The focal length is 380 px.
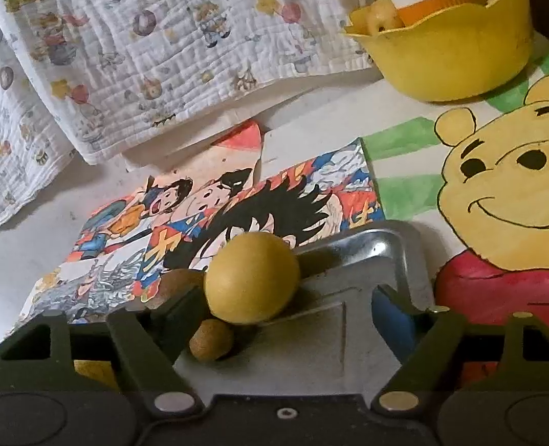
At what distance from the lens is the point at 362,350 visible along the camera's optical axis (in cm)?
18.5

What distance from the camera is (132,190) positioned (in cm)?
61.7

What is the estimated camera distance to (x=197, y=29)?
1.415 ft

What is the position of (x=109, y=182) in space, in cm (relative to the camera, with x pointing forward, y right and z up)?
(61.0, -28.2, 6.6)

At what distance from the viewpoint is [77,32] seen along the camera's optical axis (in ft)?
1.394

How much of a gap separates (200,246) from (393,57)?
25.8 cm

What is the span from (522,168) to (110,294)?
41.2 cm

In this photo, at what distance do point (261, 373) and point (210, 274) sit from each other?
0.226 ft

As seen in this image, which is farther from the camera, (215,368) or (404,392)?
(215,368)

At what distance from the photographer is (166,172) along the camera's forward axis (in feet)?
1.920

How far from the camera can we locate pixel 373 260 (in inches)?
9.12

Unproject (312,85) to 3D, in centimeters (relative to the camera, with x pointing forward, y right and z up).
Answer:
(48.2, 5.0, 18.1)

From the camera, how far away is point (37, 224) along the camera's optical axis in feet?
2.250

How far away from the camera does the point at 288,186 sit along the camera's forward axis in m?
0.372

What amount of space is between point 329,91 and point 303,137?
0.089 meters

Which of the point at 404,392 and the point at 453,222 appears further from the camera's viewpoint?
the point at 453,222

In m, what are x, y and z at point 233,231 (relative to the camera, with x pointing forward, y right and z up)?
(0.360, -0.039, -0.009)

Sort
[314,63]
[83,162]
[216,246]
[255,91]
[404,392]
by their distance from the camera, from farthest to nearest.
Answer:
[83,162], [255,91], [314,63], [216,246], [404,392]

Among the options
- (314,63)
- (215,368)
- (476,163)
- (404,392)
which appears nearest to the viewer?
(404,392)

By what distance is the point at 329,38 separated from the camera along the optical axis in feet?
1.371

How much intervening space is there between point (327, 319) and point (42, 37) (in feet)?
1.653

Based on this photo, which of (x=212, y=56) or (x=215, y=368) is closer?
(x=215, y=368)

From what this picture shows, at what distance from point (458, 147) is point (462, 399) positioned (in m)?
0.271
